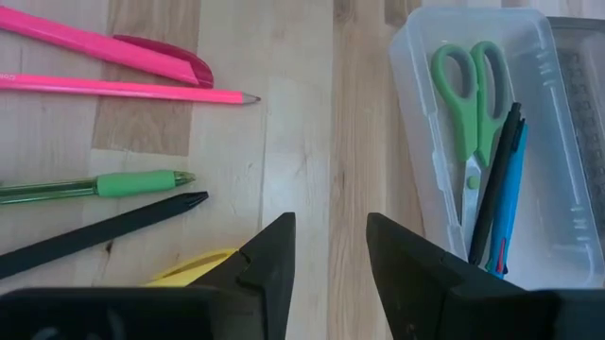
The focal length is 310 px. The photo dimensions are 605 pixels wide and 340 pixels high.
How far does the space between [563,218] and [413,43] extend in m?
0.188

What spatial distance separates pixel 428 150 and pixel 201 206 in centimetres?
14.1

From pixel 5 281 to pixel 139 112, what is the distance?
0.096 metres

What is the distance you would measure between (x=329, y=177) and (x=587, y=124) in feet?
0.955

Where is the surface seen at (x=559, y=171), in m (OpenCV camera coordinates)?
(0.201, -0.001, 0.240)

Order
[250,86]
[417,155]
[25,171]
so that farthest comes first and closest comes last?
[417,155]
[250,86]
[25,171]

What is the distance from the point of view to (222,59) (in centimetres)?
18.2

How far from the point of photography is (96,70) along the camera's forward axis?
0.515ft

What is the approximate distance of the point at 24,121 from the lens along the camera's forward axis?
144mm

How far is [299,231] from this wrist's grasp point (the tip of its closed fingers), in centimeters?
8.2

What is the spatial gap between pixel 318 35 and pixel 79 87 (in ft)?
0.468

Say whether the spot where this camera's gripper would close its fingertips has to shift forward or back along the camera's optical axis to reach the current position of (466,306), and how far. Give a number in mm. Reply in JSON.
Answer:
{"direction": "back", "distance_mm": 57}

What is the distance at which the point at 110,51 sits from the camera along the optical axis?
15.3 centimetres

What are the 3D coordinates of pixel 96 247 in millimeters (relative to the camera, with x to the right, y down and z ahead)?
(-101, 37, 149)

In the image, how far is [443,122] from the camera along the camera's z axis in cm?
23.6

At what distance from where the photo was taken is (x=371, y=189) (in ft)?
0.690

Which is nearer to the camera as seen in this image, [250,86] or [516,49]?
[250,86]

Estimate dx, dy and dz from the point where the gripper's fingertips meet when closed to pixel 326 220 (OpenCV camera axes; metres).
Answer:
(0.004, 0.012, 0.086)

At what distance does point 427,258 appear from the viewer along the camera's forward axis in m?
0.071

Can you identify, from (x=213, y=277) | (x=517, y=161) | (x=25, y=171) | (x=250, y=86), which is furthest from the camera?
(x=517, y=161)

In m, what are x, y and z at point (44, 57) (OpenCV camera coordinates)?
(-0.128, -0.057, 0.149)

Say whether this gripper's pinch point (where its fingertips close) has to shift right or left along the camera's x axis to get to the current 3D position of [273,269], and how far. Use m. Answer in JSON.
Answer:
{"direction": "left", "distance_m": 0.017}

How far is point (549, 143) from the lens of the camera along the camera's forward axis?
0.796 ft

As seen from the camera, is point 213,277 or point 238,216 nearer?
point 213,277

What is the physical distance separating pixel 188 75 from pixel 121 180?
0.064 meters

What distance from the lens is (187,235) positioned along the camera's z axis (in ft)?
0.539

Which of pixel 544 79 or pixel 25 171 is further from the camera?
pixel 544 79
